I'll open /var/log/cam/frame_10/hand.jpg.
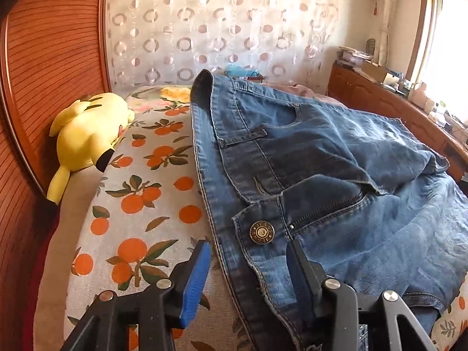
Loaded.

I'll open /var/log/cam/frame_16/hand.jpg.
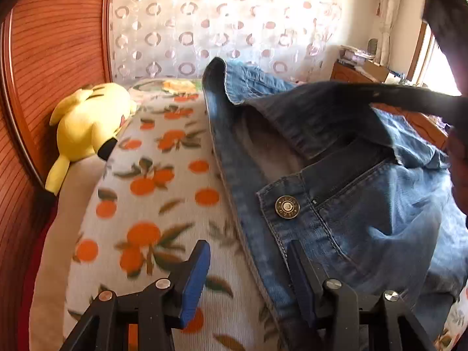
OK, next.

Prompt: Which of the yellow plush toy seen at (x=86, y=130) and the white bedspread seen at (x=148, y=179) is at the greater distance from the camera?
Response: Farther: the yellow plush toy

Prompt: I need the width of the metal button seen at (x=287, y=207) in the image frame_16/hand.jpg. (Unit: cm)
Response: I'd estimate 2.0 centimetres.

